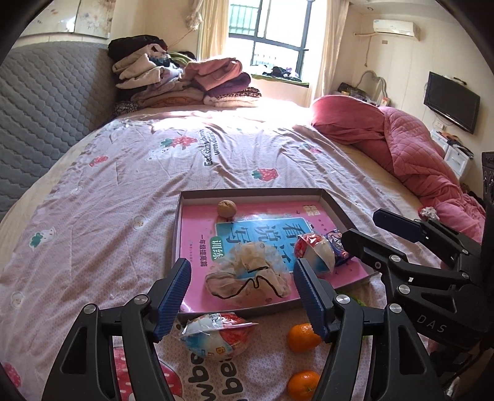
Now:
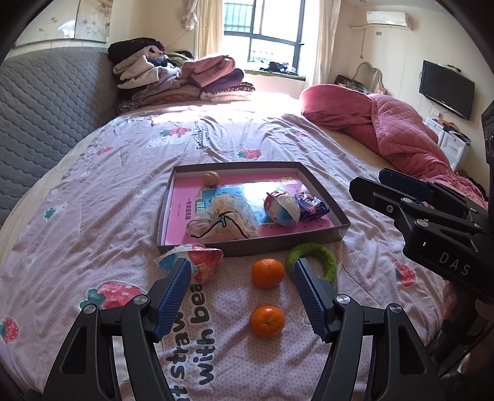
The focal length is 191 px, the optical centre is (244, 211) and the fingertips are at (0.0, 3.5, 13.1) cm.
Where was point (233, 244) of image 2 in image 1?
[267, 307]
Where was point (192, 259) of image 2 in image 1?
[225, 338]
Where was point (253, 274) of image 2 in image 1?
[289, 339]
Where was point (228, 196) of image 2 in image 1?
[257, 244]
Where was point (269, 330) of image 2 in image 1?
[307, 395]
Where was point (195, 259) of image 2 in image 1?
[228, 338]
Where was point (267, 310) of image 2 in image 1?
[306, 377]
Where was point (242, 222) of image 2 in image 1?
[275, 280]
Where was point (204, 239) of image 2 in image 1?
[232, 302]
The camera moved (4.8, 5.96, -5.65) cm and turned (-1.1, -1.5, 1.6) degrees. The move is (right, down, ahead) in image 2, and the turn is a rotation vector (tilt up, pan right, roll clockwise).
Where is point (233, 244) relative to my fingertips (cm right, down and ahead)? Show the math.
Same point in image 1: (267, 307)
Lens distortion: too large to triangulate
Depth by eye ≈ 25.0 cm
Right of the camera = (x - centre x) · depth / focal length = (233 - 244) · 25.0 / 191 = -1.4 cm
Down from the camera = (y - centre y) · depth / focal length = (244 - 211) · 25.0 / 191 = 4.3 cm
From the fingertips = (right, down, depth) - fingertips = (-1.4, 4.3, 25.0) - (0.0, 3.5, 13.1) = (-1.4, 0.8, 11.9) cm
Between the fingers? no
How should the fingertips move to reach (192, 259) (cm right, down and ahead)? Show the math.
Same point in image 1: (225, 338)
Lens distortion: too large to triangulate
Depth by eye ≈ 20.4 cm
Right of the camera ≈ -5.8 cm
Down from the camera ≈ 5.4 cm
From the fingertips = (right, down, depth) - fingertips = (-5.8, 5.4, 20.4) - (0.0, 3.5, 13.1) = (-5.8, 1.9, 7.3) cm
Between the fingers? no
